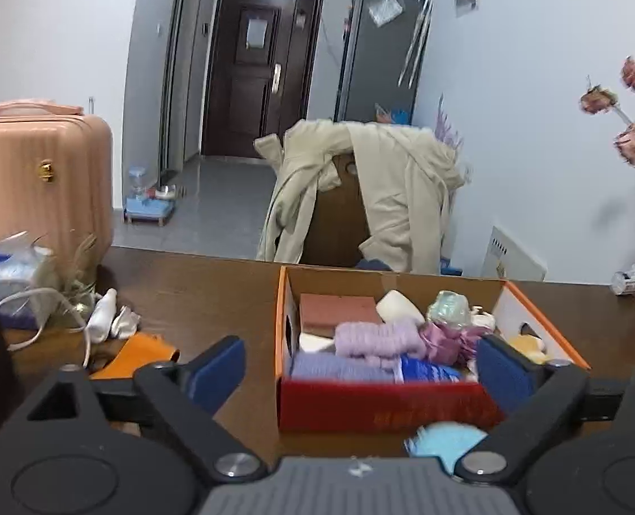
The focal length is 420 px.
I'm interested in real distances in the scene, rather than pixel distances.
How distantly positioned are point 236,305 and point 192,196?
304.7 cm

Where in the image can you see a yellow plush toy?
[528, 347]

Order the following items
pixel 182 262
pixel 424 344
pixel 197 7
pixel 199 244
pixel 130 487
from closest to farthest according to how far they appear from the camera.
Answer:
pixel 130 487, pixel 424 344, pixel 182 262, pixel 199 244, pixel 197 7

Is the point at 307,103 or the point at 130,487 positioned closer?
the point at 130,487

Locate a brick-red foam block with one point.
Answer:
(336,310)

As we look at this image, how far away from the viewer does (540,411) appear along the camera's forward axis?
0.235 ft

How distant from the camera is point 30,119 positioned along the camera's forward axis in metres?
0.463

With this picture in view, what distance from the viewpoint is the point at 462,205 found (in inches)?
78.29

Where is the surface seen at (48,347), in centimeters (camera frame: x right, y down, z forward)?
(-33.2, 11.2, 43.4)

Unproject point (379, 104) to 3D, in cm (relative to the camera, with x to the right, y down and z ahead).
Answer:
(44.8, -114.1, 297.7)

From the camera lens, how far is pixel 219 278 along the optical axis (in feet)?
2.144

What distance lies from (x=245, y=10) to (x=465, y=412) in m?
4.817

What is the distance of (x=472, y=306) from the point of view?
593mm

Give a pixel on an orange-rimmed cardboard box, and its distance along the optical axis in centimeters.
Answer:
(387,406), 37.0 centimeters

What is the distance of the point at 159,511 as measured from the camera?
49 mm

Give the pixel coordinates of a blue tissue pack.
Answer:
(427, 372)

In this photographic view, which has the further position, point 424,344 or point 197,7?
point 197,7

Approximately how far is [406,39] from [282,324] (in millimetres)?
2909

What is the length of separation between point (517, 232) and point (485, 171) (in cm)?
42.1

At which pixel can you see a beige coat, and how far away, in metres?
(394,191), 1.196 metres

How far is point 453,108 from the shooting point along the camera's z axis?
2181 mm

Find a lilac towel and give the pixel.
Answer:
(379, 339)

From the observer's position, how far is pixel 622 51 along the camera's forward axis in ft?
2.721
